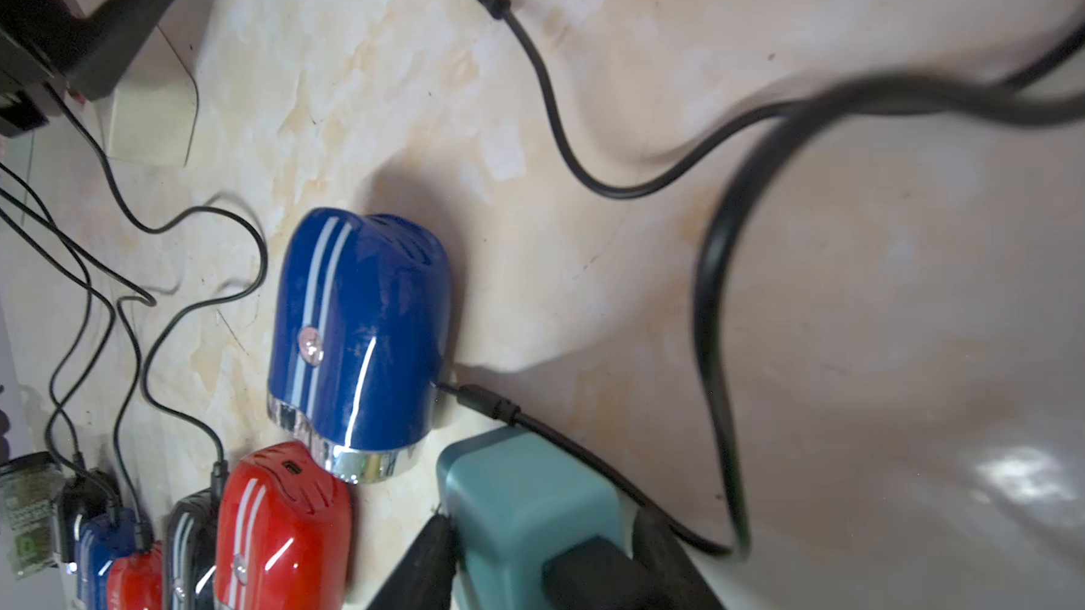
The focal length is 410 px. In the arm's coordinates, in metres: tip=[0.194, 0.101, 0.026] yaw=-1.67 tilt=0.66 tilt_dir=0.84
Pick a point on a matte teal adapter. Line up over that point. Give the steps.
Matte teal adapter: pixel (524, 507)
Spot straight below the gripper: (544, 537)
Gap right in the image: about 0.004 m
Gap up in the image: about 0.016 m
Image right, in the arm's axes = (cos(yaw), sin(yaw)) = (cos(-1.67), sin(-1.67)) = (-0.099, -0.995)
Image up, in the arm's axes = (-sin(yaw), cos(yaw)) = (0.995, -0.099)
Move = gap right * image right + gap up * image up = 0.004 * (-0.099, -0.995) + 0.016 * (0.995, -0.099) = (0.016, -0.006) m
New position = tip + move = (0.194, 0.101) + (0.016, -0.006) = (0.210, 0.095) m
Length of the move = sqrt(0.016^2 + (-0.006)^2) = 0.017 m
Already lined up (within 0.02 m)? 0.017 < 0.02, so yes
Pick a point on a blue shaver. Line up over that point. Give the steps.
Blue shaver: pixel (360, 332)
Spot straight below the gripper: (544, 537)
Gap right in the image: about -0.049 m
Gap up in the image: about 0.042 m
Image right, in the arm's axes = (cos(yaw), sin(yaw)) = (cos(-1.67), sin(-1.67)) = (-0.099, -0.995)
Image up, in the arm's axes = (-sin(yaw), cos(yaw)) = (0.995, -0.099)
Move = gap right * image right + gap up * image up = -0.049 * (-0.099, -0.995) + 0.042 * (0.995, -0.099) = (0.047, 0.045) m
New position = tip + move = (0.194, 0.101) + (0.047, 0.045) = (0.241, 0.146) m
Length of the move = sqrt(0.047^2 + 0.045^2) = 0.065 m
Already lined up (within 0.02 m)? 0.065 >= 0.02, so no
